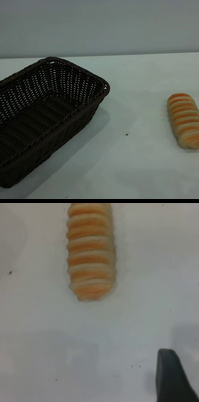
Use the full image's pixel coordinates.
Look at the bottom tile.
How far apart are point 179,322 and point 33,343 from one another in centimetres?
20.0

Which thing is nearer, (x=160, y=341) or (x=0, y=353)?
(x=160, y=341)

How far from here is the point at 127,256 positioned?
1.142ft

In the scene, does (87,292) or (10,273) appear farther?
(10,273)

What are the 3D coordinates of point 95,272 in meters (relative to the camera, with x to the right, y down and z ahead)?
(-0.005, -0.037, 0.313)

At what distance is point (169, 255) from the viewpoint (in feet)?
1.102

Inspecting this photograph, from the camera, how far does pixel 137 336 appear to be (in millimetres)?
328

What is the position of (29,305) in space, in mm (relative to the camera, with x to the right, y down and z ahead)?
(-100, 4, 368)

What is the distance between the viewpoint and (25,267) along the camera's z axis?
1.244 feet

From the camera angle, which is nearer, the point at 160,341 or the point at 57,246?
the point at 160,341

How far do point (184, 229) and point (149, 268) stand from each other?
6.9 centimetres

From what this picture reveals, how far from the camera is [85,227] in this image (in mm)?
324

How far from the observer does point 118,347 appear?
33.0cm

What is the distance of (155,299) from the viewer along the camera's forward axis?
0.330 m

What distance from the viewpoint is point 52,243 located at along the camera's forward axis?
0.376m

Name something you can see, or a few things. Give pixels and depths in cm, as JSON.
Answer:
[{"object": "bread", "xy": [91, 252], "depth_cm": 31.7}]

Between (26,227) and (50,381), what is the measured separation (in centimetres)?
23.0

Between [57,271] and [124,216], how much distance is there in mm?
123
